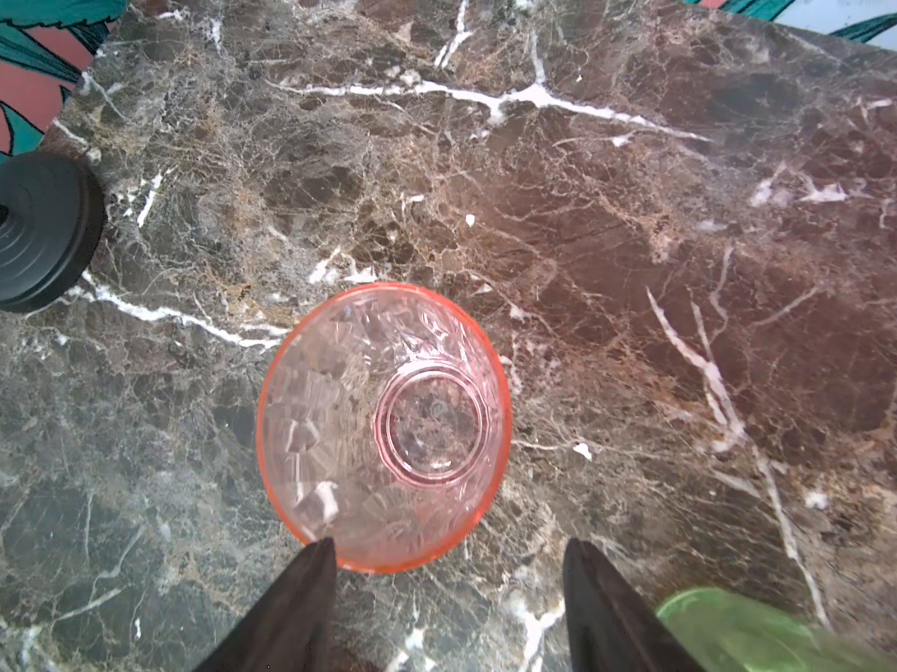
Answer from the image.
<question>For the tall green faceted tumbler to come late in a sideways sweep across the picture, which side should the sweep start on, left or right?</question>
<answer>left</answer>
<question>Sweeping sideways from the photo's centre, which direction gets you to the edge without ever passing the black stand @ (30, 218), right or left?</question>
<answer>right</answer>
